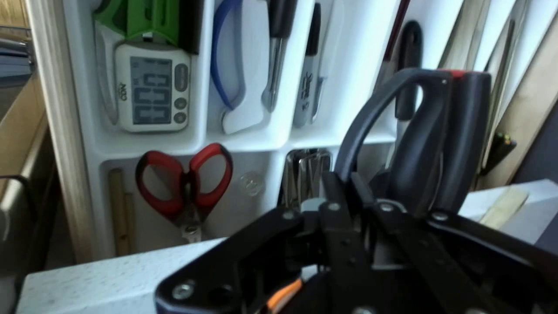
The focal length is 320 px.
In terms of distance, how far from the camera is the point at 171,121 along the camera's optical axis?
12.22 inches

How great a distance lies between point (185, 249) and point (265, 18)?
21.8cm

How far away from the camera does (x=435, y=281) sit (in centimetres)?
8.0

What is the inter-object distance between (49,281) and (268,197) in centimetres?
23.6

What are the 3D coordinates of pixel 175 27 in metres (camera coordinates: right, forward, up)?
(-0.093, 0.280, 0.115)

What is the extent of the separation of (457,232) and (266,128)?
0.863 feet

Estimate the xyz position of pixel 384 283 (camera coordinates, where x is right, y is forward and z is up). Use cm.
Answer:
(2.8, 8.8, -3.4)

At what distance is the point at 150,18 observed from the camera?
10.60 inches

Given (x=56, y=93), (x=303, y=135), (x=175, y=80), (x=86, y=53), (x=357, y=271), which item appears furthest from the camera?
(x=303, y=135)

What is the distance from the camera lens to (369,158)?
450 mm

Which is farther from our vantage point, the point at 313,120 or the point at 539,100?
the point at 539,100

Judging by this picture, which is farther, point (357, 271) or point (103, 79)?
point (103, 79)

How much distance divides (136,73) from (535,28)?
1.649 ft

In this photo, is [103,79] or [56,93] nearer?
[56,93]

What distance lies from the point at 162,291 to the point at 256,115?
274 millimetres

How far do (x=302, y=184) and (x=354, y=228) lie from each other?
0.997 feet

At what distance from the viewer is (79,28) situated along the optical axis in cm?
22.8

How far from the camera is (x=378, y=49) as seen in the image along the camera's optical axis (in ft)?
1.117

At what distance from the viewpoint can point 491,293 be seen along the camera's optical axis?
102 millimetres

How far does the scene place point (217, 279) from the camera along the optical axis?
8.8cm

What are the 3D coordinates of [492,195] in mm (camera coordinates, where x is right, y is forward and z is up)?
(260, 396, -45)

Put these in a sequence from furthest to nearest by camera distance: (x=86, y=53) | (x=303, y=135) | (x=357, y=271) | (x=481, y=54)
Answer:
(x=481, y=54), (x=303, y=135), (x=86, y=53), (x=357, y=271)

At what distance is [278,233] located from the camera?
0.108m
